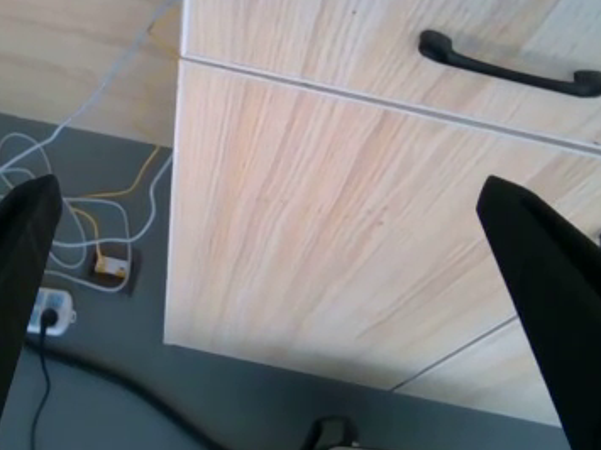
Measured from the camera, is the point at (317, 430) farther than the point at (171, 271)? yes
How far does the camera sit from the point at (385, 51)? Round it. ~0.38 m
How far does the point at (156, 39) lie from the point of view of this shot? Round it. ~0.94 m
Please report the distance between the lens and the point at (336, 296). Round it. ~0.73 m
